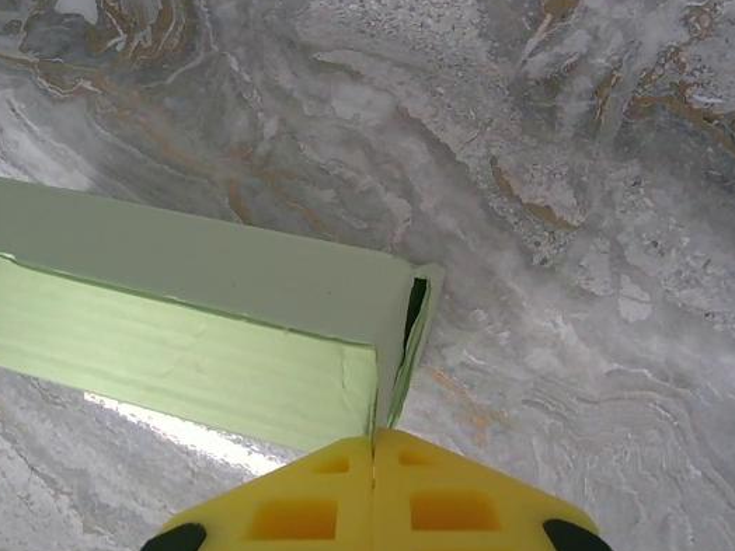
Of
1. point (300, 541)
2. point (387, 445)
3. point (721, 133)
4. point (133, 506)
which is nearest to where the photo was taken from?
point (300, 541)

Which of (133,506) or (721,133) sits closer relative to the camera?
(721,133)

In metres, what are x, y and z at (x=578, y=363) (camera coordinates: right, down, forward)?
(0.077, 0.032, 0.201)

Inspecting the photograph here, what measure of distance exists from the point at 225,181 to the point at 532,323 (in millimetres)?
132

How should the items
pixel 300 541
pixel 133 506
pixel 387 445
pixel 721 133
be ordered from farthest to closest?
pixel 133 506 > pixel 721 133 > pixel 387 445 > pixel 300 541

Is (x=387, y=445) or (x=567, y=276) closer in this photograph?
(x=387, y=445)

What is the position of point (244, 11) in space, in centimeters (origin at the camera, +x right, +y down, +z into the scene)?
(-5.0, -10.7, 21.8)

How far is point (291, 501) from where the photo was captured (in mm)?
72

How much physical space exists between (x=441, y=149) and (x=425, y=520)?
6.19 inches

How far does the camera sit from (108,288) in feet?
0.306

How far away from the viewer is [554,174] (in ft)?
0.657

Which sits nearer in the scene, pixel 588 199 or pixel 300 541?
pixel 300 541

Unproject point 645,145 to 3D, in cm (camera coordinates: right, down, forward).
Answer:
(10.0, -4.7, 19.5)

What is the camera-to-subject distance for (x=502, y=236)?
20.4 cm

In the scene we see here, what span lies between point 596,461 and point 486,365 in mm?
52

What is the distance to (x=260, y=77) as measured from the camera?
0.217 meters

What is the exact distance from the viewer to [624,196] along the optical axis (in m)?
0.196

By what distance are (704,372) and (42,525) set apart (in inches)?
10.76

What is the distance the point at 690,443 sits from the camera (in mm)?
195

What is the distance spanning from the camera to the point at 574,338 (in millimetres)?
201

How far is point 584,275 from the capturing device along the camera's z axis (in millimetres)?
199

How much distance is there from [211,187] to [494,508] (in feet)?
0.605

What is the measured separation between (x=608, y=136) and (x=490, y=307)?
0.076m
